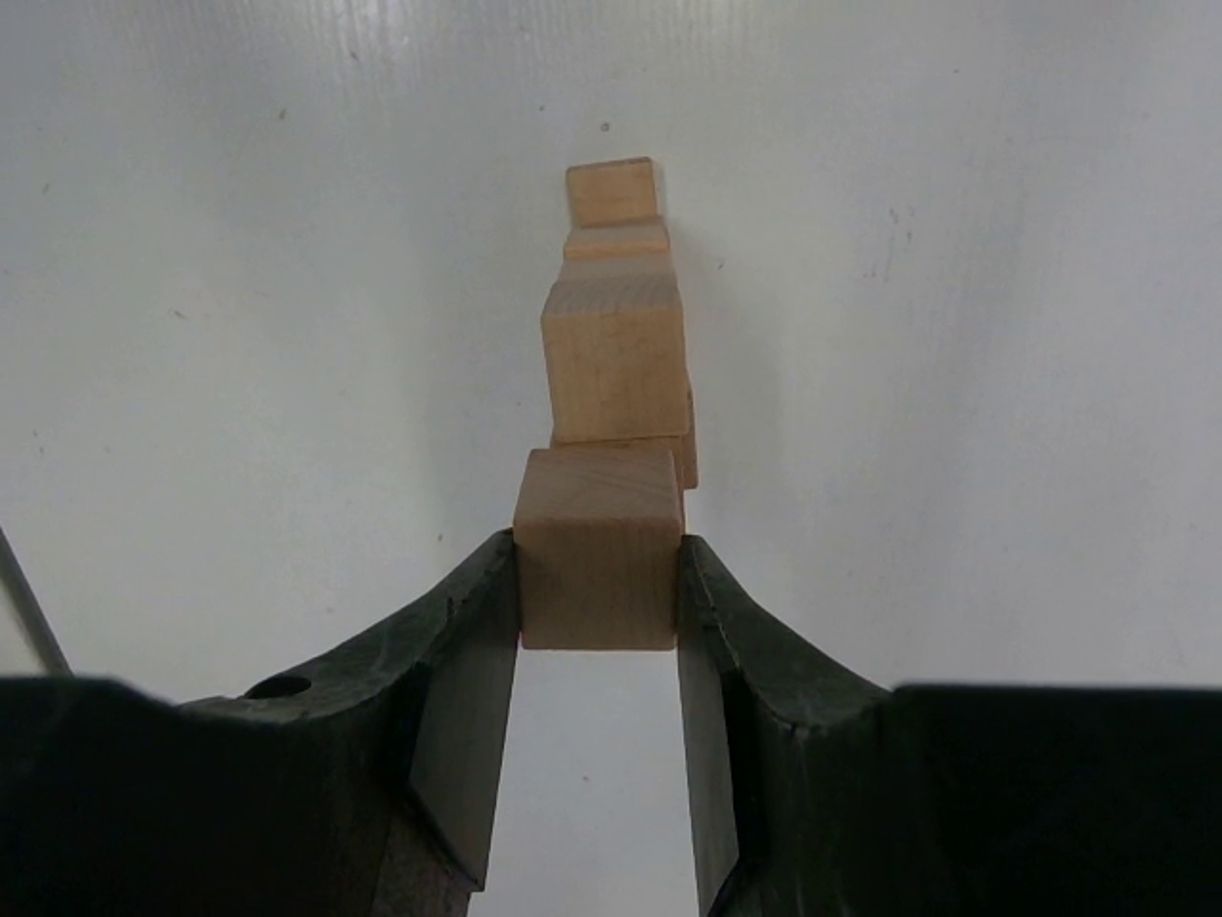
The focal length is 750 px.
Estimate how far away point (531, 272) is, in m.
0.284
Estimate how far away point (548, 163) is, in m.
0.267
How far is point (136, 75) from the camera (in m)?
0.253
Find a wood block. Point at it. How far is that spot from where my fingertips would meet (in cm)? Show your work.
Where the fingertips would meet: at (599, 548), depth ≈ 14.9 cm
Wood block: at (608, 191), depth ≈ 25.9 cm
Ahead = object depth − fingertip depth = 25.9 − 14.9 = 11.0 cm
Right of the fingertips ≈ -0.1 cm
Down from the fingertips ≈ -10.9 cm
Straight-line distance = √(ahead² + right² + down²) = √(11.0² + (-0.1)² + (-10.9)²) = 15.5 cm
